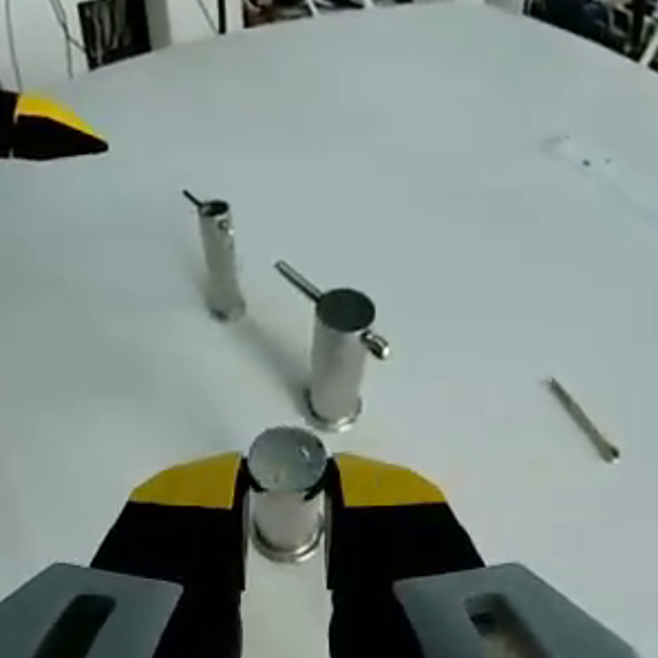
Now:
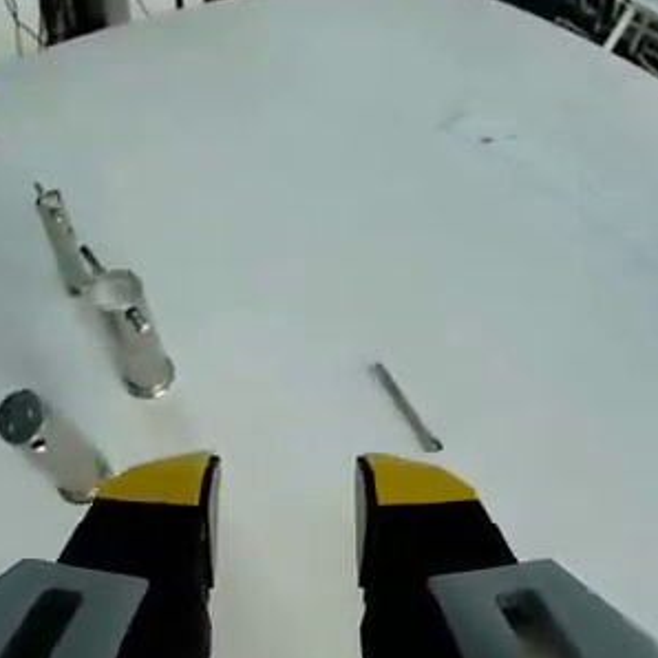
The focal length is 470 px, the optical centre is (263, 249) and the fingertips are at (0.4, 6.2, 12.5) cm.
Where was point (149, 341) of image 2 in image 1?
[361, 363]
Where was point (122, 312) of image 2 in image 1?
[353, 336]
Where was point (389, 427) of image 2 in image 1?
[566, 438]
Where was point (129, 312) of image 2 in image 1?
[363, 336]
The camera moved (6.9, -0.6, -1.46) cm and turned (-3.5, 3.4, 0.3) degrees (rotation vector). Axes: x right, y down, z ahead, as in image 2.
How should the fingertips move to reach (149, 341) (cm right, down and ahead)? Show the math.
In image 1: (361, 363)
Lens distortion: small
Corrected for the turn = (361, 363) rotated by (3.5, -3.4, -0.3) degrees = (332, 332)
Disparity in x = 332 - 149 = 183 px
Pixels from centre = 332 - 263 = 69 px
Depth = (focal length × move right - pixels from centre × move ahead) / disparity = (470 × 6.9 - 69 × (-1.46)) / 183 = (3243 - (-100.74)) / 183 = 3343.74 / 183 = 18.3 cm
Right of the camera ≈ -4.6 cm
Down from the camera ≈ 3.7 cm
Offset = (right, down, depth) - fingertips = (-4.6, 3.7, 18.3) - (0.4, 6.2, 12.5) = (-5.0, -2.5, 5.8) cm
Would closing now pinch that exact spot? no
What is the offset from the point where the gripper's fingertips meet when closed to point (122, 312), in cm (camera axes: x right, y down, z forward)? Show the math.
In image 1: (353, 336)
Lens distortion: small
Corrected for the turn = (353, 336) rotated by (3.5, -3.4, -0.3) degrees = (324, 306)
Disparity in x = 324 - 122 = 202 px
Pixels from centre = 324 - 263 = 61 px
Depth = (focal length × move right - pixels from centre × move ahead) / disparity = (470 × 6.9 - 61 × (-1.46)) / 202 = (3243 - (-89.06)) / 202 = 3332.06 / 202 = 16.5 cm
Right of the camera ≈ -5.1 cm
Down from the camera ≈ 2.3 cm
Offset = (right, down, depth) - fingertips = (-5.1, 2.3, 16.5) - (0.4, 6.2, 12.5) = (-5.5, -3.9, 4.0) cm
Would closing now pinch that exact spot? no
